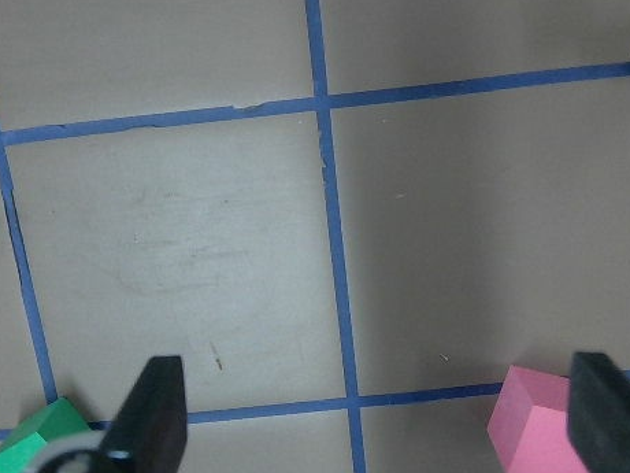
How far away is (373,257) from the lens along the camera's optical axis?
18.91 inches

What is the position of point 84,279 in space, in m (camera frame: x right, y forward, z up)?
(-0.175, 0.492, -0.032)

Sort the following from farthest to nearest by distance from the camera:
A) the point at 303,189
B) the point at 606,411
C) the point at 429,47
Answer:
the point at 303,189
the point at 429,47
the point at 606,411

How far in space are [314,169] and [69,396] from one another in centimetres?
26.8

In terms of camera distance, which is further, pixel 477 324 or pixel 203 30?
pixel 477 324

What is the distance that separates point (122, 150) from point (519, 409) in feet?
1.12

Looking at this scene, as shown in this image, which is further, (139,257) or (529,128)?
(139,257)

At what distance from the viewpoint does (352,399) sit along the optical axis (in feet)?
1.68

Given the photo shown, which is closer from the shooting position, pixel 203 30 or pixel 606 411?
pixel 606 411

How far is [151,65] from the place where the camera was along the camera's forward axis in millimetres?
447

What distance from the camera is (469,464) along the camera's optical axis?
525 mm

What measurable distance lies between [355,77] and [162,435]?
0.36 meters

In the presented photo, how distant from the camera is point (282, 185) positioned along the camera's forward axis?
46.8 cm

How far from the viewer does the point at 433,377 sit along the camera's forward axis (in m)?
0.51

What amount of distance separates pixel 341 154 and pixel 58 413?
0.29 m

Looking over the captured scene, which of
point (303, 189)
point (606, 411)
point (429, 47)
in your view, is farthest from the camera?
point (303, 189)

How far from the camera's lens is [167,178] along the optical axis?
469 mm

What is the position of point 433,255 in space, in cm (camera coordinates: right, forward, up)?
(8.9, 47.9, -1.4)

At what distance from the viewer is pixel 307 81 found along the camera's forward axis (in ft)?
1.47

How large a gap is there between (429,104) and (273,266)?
0.543 feet

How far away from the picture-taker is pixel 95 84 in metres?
0.45

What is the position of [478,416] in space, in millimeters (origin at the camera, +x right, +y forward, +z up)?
(130, 513, -143)

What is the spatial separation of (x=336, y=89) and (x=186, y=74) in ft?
0.35
